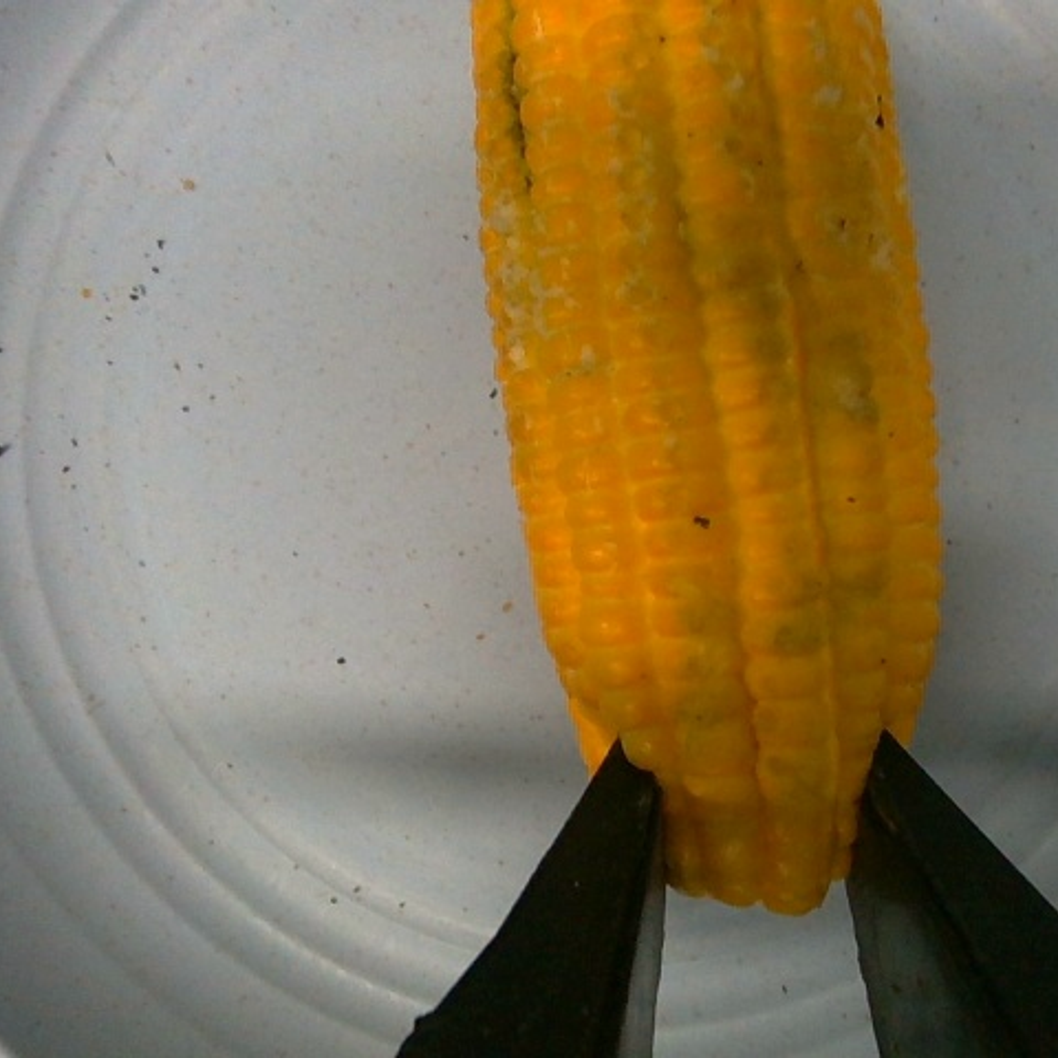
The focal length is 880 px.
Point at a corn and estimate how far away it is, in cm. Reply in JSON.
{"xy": [713, 373], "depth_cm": 8.1}
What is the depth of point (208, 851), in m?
0.133
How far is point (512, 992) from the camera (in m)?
0.063
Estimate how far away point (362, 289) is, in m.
0.130
